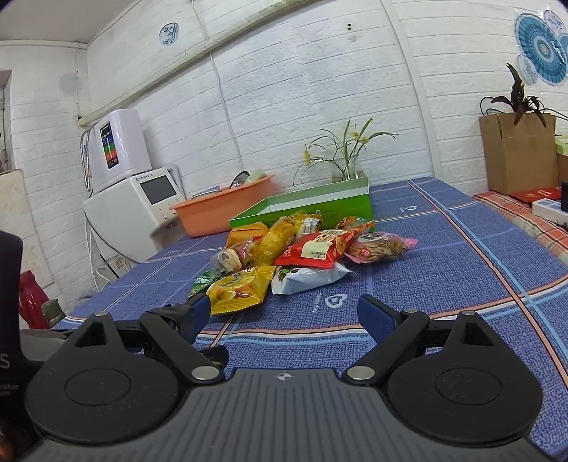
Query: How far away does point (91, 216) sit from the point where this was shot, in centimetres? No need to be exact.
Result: 92
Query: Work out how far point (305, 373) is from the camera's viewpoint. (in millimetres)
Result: 57
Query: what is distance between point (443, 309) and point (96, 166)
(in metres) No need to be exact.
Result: 1.18
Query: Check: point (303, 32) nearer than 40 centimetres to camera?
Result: no
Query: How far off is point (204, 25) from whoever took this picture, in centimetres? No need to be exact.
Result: 76
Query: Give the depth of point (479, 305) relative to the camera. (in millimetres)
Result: 185
